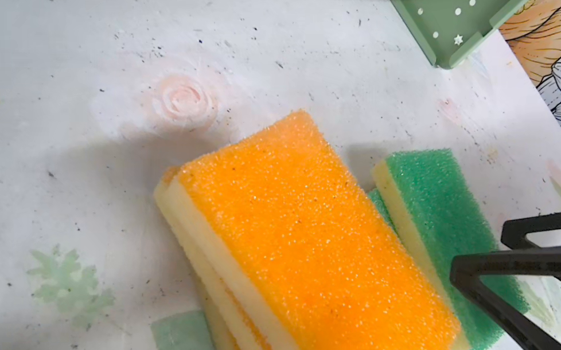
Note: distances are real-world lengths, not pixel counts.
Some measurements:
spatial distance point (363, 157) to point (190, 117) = 13.0 centimetres
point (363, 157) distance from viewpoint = 28.9 centimetres
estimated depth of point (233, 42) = 27.6 centimetres
